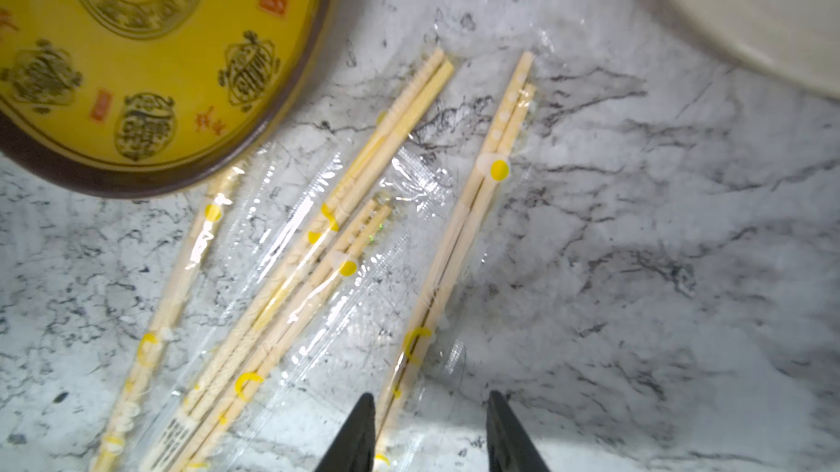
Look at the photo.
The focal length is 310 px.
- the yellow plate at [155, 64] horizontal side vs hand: left
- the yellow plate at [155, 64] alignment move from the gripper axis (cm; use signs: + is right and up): [-9.7, 9.0]
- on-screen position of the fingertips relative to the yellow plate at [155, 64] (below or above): below
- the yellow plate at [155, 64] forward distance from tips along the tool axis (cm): 5.7
